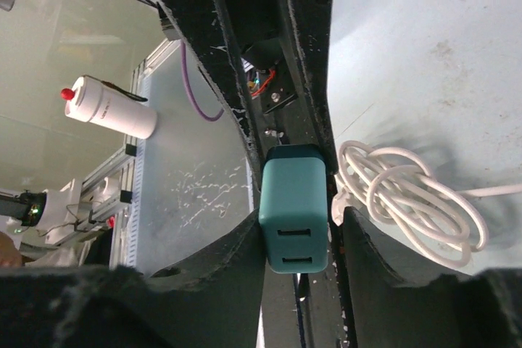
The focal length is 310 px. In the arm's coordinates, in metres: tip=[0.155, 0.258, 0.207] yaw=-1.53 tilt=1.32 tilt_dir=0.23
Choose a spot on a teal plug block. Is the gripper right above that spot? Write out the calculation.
Teal plug block: pixel (293, 184)
Where the gripper would land: (431, 252)
Gap right in the image ≈ 0.015 m (measured in the arm's xy plane; from this camera angle, the point appears left of the landing spot)
Gap up in the image ≈ 0.003 m
Image right, in the arm's axes = (cos(yaw), sin(yaw)) = (cos(-1.53), sin(-1.53)) = (0.041, -0.999)
Image up, in the arm's axes = (-sin(yaw), cos(yaw)) = (0.999, 0.041)
Move = gap right × image right + gap up × image up = 0.015 × (0.041, -0.999) + 0.003 × (0.999, 0.041) = (0.004, -0.015) m
Goal = tip + move = (0.155, 0.258) + (0.004, -0.015) = (0.159, 0.243) m
Distance to move = √(0.004² + (-0.015)²) = 0.016 m
Lined up (within 0.02 m)? 0.016 < 0.02, so yes
